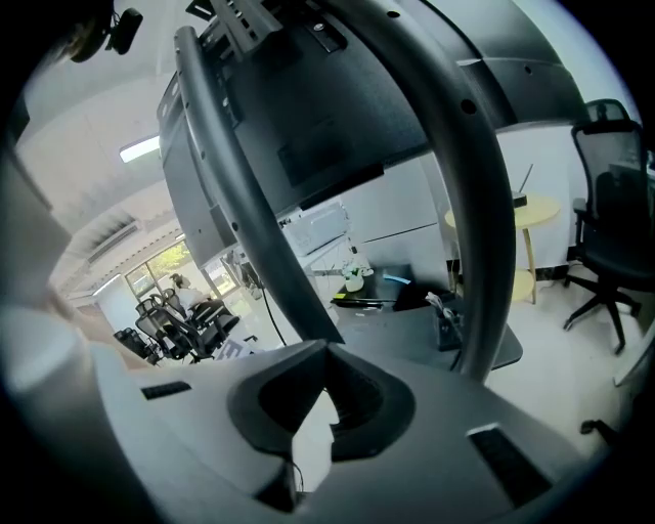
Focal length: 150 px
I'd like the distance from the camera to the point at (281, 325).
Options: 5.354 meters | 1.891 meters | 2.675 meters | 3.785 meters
1.891 meters
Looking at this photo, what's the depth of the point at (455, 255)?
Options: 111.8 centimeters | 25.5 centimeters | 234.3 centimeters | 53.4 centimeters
111.8 centimeters
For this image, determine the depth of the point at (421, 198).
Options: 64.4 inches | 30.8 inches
30.8 inches
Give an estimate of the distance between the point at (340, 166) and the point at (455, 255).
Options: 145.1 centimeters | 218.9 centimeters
145.1 centimeters
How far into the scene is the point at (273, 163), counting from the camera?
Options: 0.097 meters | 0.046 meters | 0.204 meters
0.204 meters
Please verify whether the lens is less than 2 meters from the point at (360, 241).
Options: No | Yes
Yes
